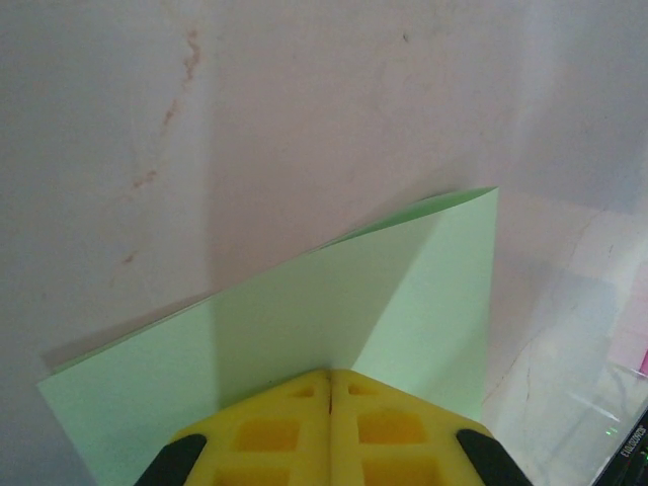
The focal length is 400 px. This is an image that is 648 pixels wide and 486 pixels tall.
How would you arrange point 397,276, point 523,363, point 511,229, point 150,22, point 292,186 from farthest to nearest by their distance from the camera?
1. point 523,363
2. point 511,229
3. point 397,276
4. point 292,186
5. point 150,22

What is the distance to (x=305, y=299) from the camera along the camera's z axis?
0.082 m

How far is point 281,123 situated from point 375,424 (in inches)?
2.21

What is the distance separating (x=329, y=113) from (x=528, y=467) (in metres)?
0.225

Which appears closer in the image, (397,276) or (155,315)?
(155,315)

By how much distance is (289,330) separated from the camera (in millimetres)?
82

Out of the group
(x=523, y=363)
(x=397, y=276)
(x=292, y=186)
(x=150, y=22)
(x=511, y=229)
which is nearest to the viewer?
(x=150, y=22)

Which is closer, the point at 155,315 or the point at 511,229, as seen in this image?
the point at 155,315

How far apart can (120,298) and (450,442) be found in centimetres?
5.5

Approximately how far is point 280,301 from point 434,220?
0.148 ft

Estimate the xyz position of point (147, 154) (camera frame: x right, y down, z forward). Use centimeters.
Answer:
(-2.5, -1.3, 5.6)

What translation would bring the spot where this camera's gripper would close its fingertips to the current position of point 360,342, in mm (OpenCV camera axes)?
(7, -11, 3)

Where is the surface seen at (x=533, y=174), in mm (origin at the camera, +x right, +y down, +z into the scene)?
(65, -21, 124)

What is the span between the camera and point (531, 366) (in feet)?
0.554

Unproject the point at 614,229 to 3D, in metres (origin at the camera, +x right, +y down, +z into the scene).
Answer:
(0.135, -0.006, 0.184)

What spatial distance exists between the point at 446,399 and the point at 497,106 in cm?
9.1

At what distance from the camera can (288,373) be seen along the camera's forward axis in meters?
0.085

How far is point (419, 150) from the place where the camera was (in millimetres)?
90

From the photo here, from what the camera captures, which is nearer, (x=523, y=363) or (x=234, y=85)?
(x=234, y=85)

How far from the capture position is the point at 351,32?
0.232 feet

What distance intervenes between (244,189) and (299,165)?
1.1 cm

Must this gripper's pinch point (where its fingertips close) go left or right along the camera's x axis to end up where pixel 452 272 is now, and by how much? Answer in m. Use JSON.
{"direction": "right", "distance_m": 0.034}

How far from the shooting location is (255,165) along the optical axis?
0.220ft

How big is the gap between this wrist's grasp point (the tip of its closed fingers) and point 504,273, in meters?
0.073

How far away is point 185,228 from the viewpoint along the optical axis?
63mm

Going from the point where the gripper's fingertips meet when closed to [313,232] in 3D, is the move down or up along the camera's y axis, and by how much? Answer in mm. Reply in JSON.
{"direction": "up", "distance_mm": 37}

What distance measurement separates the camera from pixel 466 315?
0.122 meters
